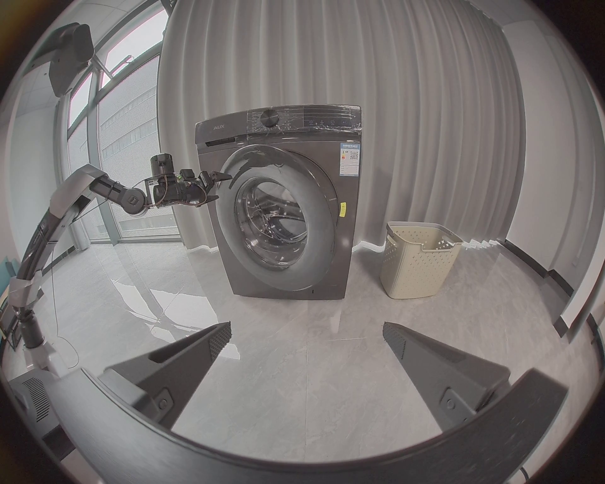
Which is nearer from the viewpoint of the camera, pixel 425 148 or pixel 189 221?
pixel 425 148

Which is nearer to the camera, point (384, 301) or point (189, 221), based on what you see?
point (384, 301)

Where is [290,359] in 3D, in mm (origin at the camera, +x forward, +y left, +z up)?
(541, 48, -454)

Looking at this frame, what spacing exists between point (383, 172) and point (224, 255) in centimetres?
113.3

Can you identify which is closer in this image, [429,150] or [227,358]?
[227,358]

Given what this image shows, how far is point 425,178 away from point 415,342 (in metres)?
1.385

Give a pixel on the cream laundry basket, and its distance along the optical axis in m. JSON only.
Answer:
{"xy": [418, 259], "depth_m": 0.649}

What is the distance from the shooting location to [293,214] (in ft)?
2.115

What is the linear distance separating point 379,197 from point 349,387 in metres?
1.153

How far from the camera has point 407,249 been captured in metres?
0.635

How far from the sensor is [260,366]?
1.679 ft

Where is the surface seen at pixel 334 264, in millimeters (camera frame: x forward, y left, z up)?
(699, -135, -102)

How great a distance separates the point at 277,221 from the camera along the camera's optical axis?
66.9 centimetres

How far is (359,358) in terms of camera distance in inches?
20.81

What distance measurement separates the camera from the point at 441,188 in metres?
1.018

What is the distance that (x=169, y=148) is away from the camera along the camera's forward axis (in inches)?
35.33

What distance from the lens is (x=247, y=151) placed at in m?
0.482

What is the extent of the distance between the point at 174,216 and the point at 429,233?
6.300 ft
